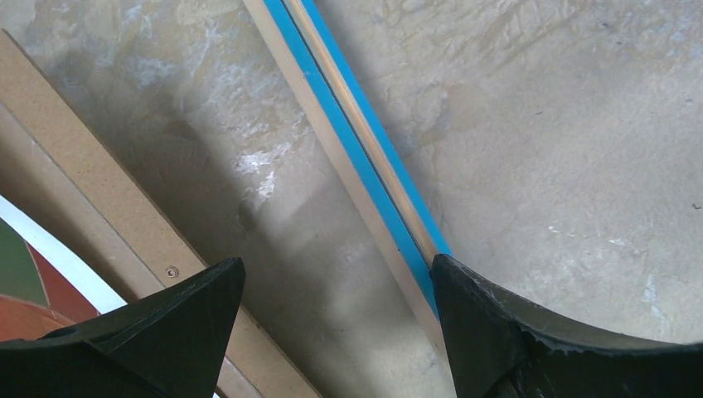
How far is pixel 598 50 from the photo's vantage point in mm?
150

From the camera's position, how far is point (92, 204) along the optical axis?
0.14m

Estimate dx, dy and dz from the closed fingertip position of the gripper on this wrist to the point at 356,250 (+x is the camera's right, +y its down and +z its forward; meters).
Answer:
(0.007, -0.001, 0.026)

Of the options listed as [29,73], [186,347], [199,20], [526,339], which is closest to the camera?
[526,339]

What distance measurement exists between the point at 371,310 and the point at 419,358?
0.108 feet

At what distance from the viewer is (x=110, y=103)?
7.44 inches

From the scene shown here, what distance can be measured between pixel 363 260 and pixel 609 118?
0.12 metres

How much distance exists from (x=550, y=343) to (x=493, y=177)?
109 millimetres

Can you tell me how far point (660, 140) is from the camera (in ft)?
0.49

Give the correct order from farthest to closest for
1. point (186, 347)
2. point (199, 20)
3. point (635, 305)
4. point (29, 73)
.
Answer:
point (199, 20) > point (635, 305) > point (29, 73) > point (186, 347)

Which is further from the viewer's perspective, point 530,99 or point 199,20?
point 199,20

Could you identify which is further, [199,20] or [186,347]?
[199,20]

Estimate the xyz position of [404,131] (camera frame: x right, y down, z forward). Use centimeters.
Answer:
(2.2, -3.3, 16.6)

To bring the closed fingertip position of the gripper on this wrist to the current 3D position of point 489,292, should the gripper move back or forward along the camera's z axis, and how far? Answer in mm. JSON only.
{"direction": "back", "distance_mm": 47}

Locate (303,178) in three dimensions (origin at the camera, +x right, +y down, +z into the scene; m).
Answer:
(-0.026, -0.012, 0.176)

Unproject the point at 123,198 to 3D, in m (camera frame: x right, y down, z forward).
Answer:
(-0.092, -0.002, 0.140)

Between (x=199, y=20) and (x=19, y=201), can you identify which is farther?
(x=199, y=20)

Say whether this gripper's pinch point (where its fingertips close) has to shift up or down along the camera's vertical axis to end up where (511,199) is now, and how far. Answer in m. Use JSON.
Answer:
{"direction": "up", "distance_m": 0.026}

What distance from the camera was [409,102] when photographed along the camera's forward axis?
16.4 centimetres

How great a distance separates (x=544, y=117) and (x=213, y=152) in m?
0.16

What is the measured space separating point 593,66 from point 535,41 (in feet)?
0.09

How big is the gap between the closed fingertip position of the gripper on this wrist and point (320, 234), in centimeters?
3.2

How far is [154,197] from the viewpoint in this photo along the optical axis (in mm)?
190

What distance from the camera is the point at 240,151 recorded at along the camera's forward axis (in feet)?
0.59

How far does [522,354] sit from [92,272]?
154 millimetres

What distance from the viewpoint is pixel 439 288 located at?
5.46 inches

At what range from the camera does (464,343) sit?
10.8 cm
